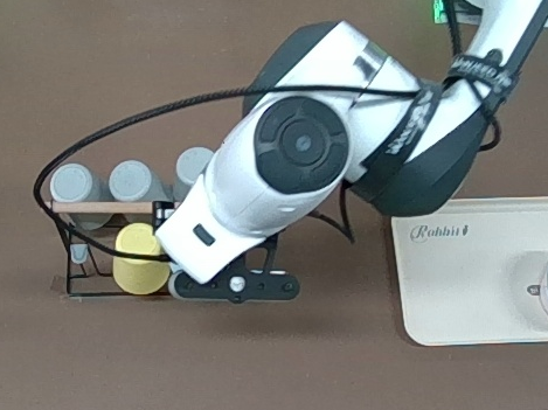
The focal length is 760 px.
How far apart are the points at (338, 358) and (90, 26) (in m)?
0.669
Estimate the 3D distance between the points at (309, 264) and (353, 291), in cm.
7.5
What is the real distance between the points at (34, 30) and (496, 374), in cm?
89.0
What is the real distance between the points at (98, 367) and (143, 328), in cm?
8.3
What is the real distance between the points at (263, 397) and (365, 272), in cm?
23.9
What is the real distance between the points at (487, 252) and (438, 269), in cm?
7.8
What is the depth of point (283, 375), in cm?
107.0
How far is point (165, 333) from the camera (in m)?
1.088
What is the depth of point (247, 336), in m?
1.085
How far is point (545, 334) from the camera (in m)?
1.079
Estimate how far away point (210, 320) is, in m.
1.095
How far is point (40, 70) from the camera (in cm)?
123.3
